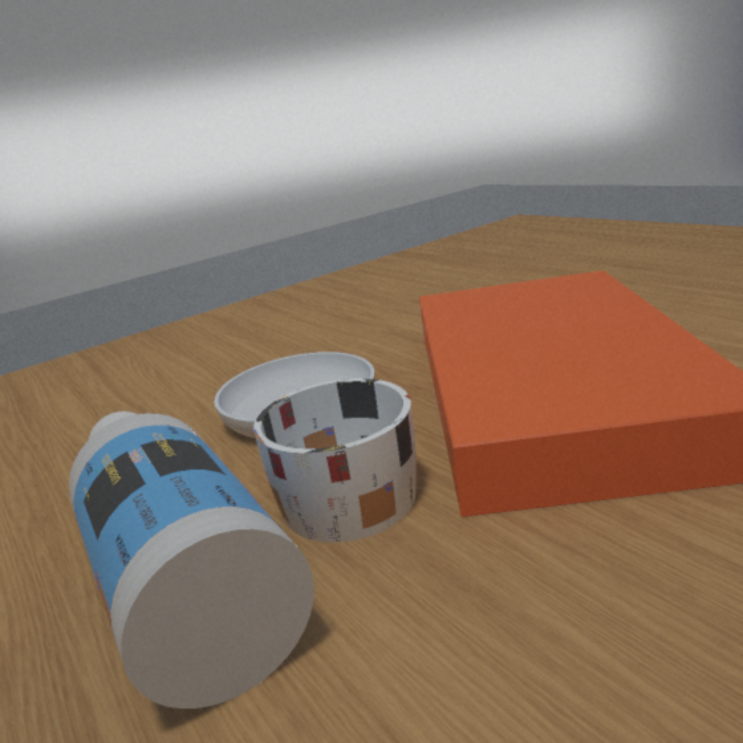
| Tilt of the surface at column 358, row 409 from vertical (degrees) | 2 |
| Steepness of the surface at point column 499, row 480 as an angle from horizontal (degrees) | 90 |
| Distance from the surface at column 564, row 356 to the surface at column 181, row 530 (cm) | 21 |
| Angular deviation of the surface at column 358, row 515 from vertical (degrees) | 6 |
